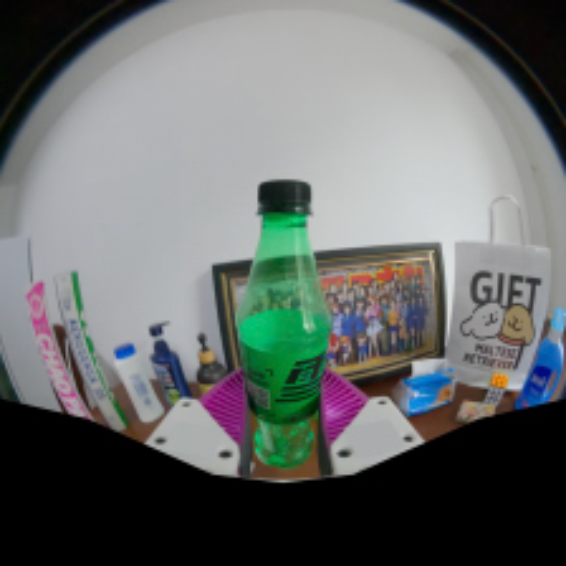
[request] What is the distance between the camera and the spot at (218, 286)? (in centimetres) Answer in JSON.
[reply] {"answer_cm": 50.3}
[request] What is the distance between the camera and the spot at (168, 125)? (in centimetres) Answer in JSON.
[reply] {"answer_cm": 49.8}
[request] What is the distance between the camera and the spot at (183, 380)? (in centimetres) Answer in JSON.
[reply] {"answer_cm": 43.1}
[request] What is the distance between the camera and the spot at (195, 385)? (in centimetres) Answer in JSON.
[reply] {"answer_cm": 59.0}
[request] What is the distance between the camera and the spot at (99, 251)? (in centimetres) Answer in JSON.
[reply] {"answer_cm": 54.4}
[request] What is the distance between the camera and the spot at (291, 112)? (in centimetres) Answer in JSON.
[reply] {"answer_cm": 51.1}
[request] Depth of the spot at (147, 317) from the viewer? (in centimetres) Answer in JSON.
[reply] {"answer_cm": 57.3}
[request] Taking depth into account, what's the distance between the spot at (195, 385) and the spot at (183, 380)? (in centimetres) Answer in JSON.
[reply] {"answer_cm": 18.9}
